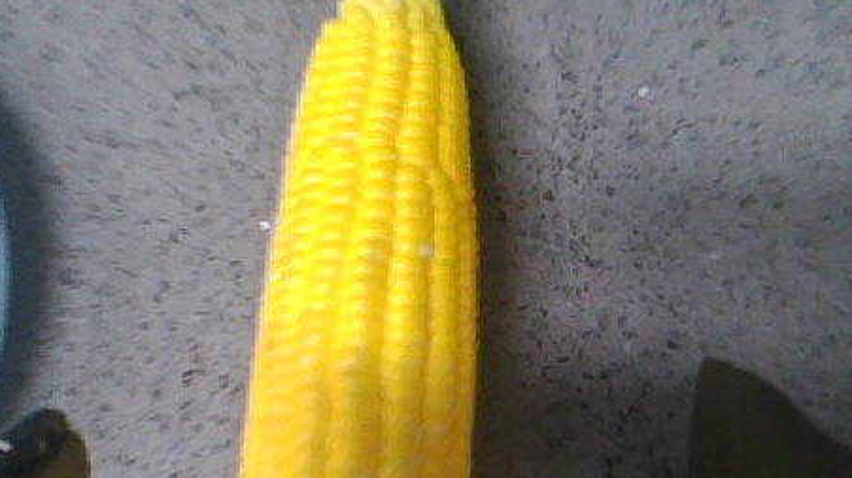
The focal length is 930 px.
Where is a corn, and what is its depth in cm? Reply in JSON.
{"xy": [356, 446], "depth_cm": 17.6}
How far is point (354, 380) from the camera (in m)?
0.180
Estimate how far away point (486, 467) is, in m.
0.218
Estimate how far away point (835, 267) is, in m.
0.212
